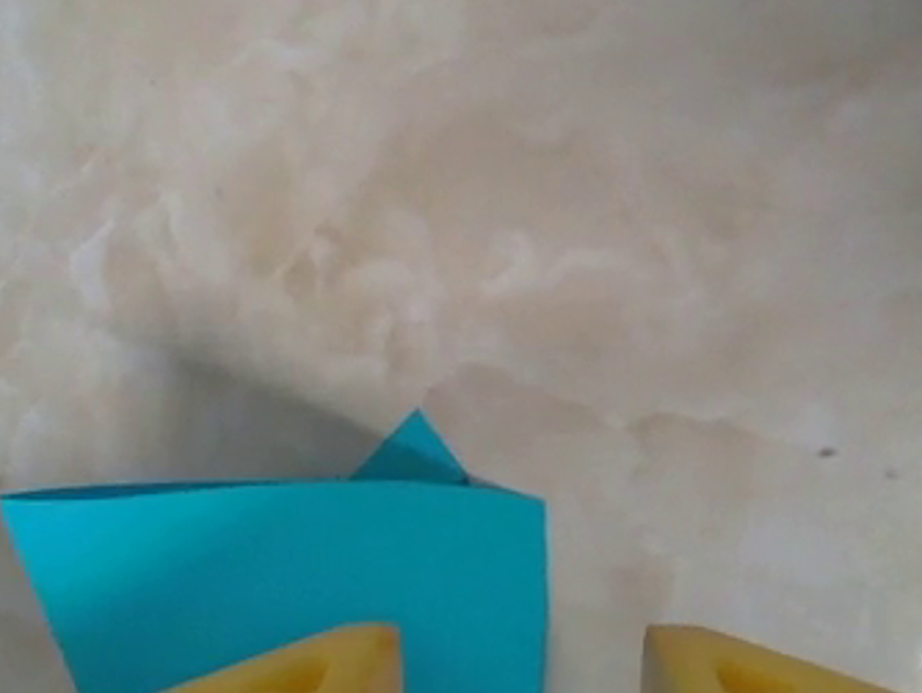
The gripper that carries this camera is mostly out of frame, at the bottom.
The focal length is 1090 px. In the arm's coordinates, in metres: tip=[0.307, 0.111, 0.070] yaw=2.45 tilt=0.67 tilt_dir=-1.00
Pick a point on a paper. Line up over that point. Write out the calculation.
Paper: at (296, 575)
Where the gripper would land: (803, 441)
Gap right in the image ≈ -0.078 m
Gap up in the image ≈ -0.039 m
Image right, in the arm's axes = (cos(yaw), sin(yaw)) = (cos(2.45), sin(2.45)) = (-0.770, 0.638)
Image up, in the arm's axes = (-sin(yaw), cos(yaw)) = (-0.638, -0.770)
Move = gap right · image right + gap up · image up = -0.078 · (-0.770, 0.638) + (-0.039) · (-0.638, -0.770) = (0.085, -0.020) m
New position = tip + move = (0.307, 0.111) + (0.085, -0.020) = (0.392, 0.091) m
Distance to move = √(0.085² + (-0.020)²) = 0.087 m
Lined up to begin with (within 0.02 m)? 0.087 ≥ 0.02, so no
